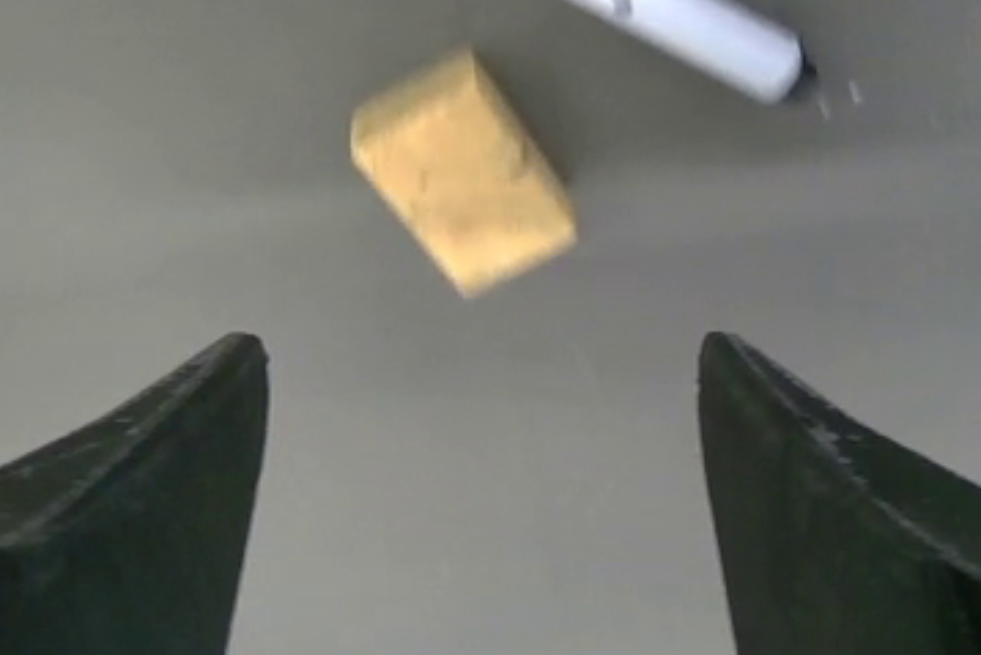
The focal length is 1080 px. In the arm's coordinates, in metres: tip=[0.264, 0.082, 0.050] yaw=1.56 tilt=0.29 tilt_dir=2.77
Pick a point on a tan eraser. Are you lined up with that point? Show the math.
Tan eraser: pixel (442, 149)
Going straight down, the gripper lands at: (463, 254)
Error right in the picture ~ -0.003 m
Error up in the picture ~ 0.019 m
Picture right, in the arm's axes = (cos(yaw), sin(yaw)) = (cos(1.56), sin(1.56)) = (0.011, 1.000)
Picture up, in the arm's axes = (-sin(yaw), cos(yaw)) = (-1.000, 0.011)
Move = error right * picture right + error up * picture up = -0.003 * (0.011, 1.000) + 0.019 * (-1.000, 0.011) = (-0.019, -0.003) m
Goal = tip + move = (0.264, 0.082) + (-0.019, -0.003) = (0.245, 0.079) m
Distance to move = sqrt((-0.019)**2 + (-0.003)**2) = 0.019 m
Lined up (within 0.02 m)? 0.019 < 0.02, so yes
